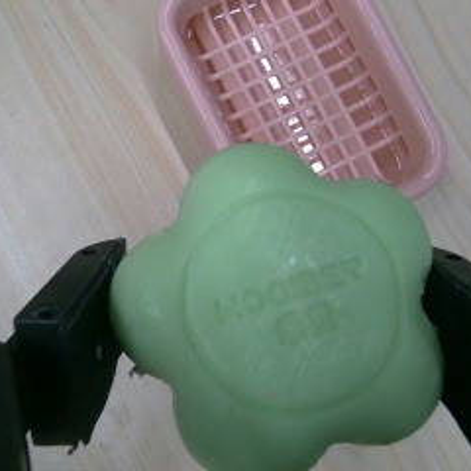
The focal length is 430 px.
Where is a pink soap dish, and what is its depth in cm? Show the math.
Pixel: (309, 87)
Edge pixels: (193, 99), (422, 99)
Apparent span = 422 − 193 = 229 px
Actual span ≈ 9.3 cm
Depth = focal length × actual span / apparent span = 430 × 9.3 / 229 = 17.5 cm
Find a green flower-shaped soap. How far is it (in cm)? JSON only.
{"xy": [279, 316], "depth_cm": 6.8}
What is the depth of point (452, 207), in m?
0.20
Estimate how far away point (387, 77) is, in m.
0.18
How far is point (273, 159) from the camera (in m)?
0.08
